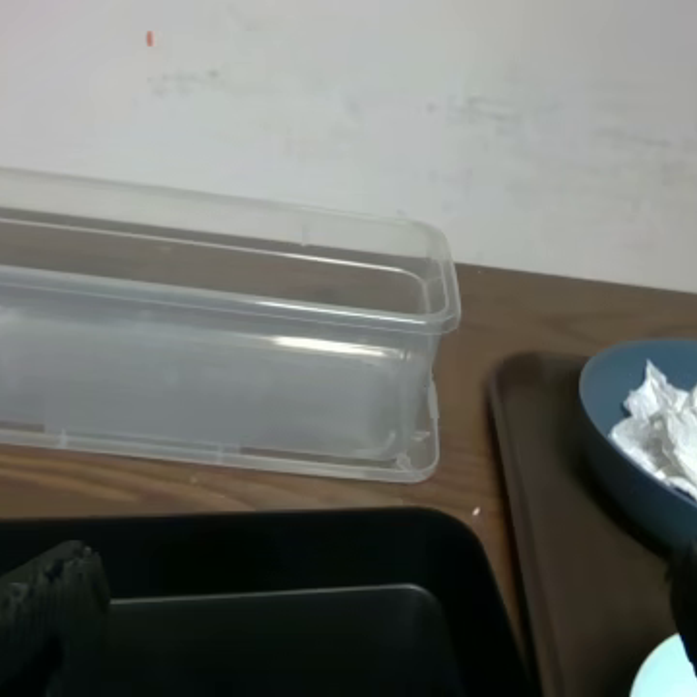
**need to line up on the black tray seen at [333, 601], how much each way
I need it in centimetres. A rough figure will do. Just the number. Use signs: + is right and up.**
(-2, -15)

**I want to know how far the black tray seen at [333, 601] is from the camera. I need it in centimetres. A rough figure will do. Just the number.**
28

